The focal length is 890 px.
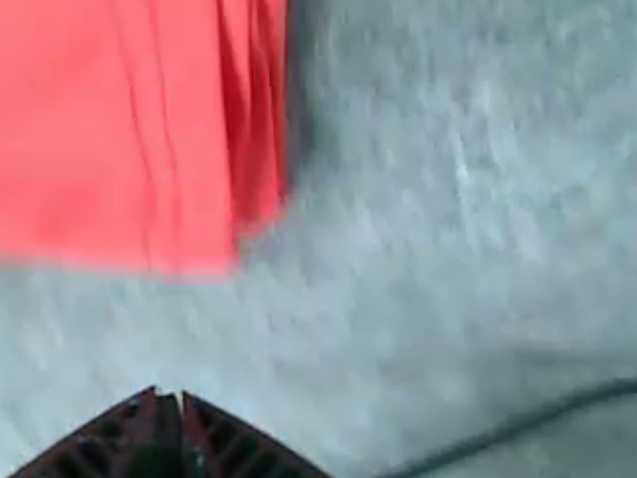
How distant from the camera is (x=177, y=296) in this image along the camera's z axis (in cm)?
19.8

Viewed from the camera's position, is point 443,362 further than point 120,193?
Yes

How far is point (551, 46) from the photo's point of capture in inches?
7.12

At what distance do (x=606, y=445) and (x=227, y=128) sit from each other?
0.12m

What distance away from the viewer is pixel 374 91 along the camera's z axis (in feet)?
0.60

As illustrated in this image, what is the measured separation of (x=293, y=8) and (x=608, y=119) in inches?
2.60

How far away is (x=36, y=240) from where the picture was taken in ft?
0.58

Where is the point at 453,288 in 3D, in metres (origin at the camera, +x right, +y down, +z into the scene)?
(0.029, 0.011, 0.197)

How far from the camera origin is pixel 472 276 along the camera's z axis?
196 millimetres

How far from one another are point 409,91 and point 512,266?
44 mm

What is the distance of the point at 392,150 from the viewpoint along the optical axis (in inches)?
7.37

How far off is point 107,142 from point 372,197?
0.06 meters

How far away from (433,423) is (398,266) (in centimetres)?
4.0

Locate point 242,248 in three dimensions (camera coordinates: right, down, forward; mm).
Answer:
(-17, 2, 195)

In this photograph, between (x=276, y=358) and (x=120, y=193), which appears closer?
(x=120, y=193)

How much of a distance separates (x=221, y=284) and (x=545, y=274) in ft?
0.23

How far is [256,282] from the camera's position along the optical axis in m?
0.20

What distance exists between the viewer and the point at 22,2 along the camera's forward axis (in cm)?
16.4

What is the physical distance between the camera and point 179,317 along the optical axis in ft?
0.66

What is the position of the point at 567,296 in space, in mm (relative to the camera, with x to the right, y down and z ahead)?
(53, 12, 197)

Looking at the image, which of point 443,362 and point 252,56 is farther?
point 443,362
